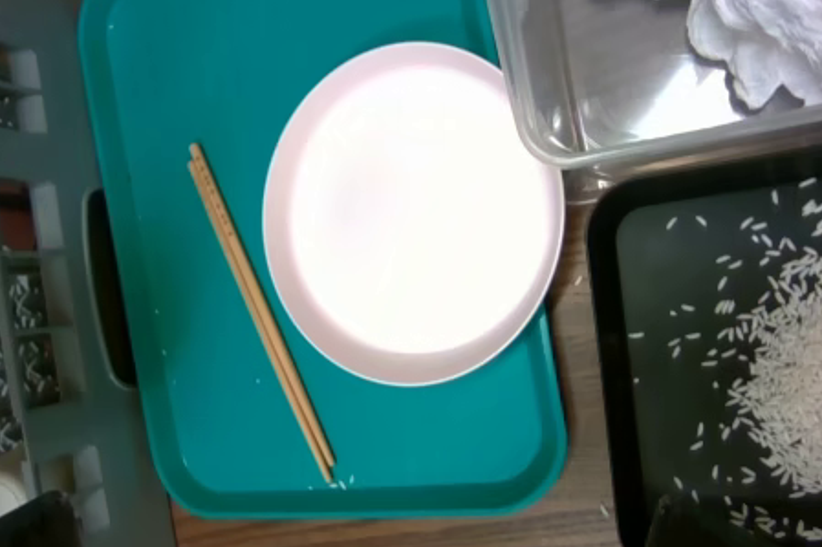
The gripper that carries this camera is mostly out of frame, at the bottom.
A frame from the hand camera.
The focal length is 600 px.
### Depth estimate for the tissue near <760, 28>, please.
9.1 inches.

### Before grasping the tissue near <760, 28>, what lateral and vertical alignment move is needed?
Right 6.1 inches, up 3.0 inches.

